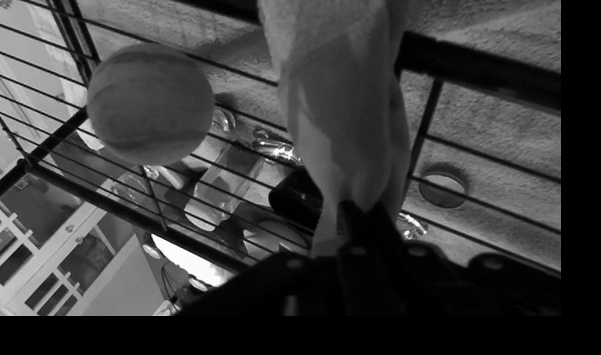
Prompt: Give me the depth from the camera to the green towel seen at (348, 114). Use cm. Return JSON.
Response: {"answer_cm": 15.7}

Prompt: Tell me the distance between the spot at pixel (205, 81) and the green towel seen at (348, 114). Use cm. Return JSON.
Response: {"answer_cm": 11.0}

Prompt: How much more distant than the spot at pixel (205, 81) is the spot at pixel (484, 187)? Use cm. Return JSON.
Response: {"answer_cm": 14.5}

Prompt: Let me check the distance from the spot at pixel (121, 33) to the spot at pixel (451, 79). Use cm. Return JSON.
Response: {"answer_cm": 40.6}

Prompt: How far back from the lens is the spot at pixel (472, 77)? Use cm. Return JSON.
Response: {"answer_cm": 16.2}

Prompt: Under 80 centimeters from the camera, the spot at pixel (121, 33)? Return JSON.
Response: {"answer": true}

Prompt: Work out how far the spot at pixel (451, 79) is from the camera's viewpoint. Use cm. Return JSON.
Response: {"answer_cm": 16.5}

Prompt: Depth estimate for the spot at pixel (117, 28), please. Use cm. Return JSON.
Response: {"answer_cm": 49.2}

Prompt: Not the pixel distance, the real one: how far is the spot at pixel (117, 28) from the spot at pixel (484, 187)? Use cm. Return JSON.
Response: {"answer_cm": 39.8}

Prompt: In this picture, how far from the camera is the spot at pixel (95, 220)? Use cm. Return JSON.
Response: {"answer_cm": 252.3}

